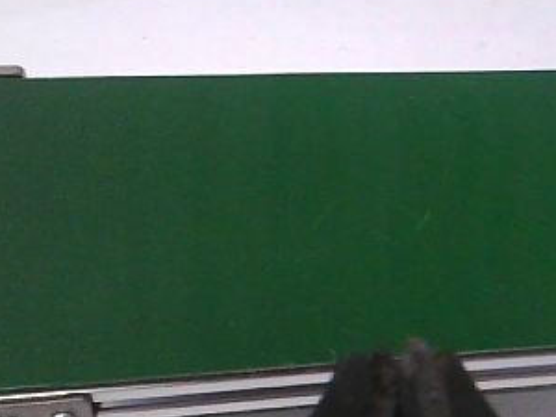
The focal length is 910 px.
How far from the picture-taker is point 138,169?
358mm

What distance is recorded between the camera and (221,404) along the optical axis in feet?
0.990

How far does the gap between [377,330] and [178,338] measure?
0.214 feet

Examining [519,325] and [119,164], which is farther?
[119,164]

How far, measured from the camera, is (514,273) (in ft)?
1.065

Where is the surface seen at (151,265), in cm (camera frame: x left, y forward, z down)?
(4.4, 32.5, 2.0)

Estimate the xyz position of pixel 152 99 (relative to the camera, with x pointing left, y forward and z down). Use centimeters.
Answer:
(5.1, 38.5, -4.5)

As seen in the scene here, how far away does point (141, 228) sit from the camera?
1.104ft

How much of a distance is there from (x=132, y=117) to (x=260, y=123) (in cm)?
5.1

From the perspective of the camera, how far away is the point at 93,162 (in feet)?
1.179

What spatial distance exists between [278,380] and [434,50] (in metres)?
0.290

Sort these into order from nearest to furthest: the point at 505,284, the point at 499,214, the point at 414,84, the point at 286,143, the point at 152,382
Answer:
1. the point at 152,382
2. the point at 505,284
3. the point at 499,214
4. the point at 286,143
5. the point at 414,84

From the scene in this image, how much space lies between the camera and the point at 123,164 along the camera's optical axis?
359mm

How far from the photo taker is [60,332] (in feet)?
0.998

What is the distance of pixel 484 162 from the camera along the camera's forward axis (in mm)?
365

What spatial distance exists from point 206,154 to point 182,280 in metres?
0.064

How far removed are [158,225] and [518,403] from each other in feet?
0.537

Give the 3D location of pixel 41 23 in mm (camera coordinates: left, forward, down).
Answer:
(130, 530, -103)

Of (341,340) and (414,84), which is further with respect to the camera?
(414,84)

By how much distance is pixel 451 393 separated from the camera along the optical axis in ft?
0.334

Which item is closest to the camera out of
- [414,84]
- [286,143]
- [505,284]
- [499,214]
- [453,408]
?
[453,408]

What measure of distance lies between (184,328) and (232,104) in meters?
0.115
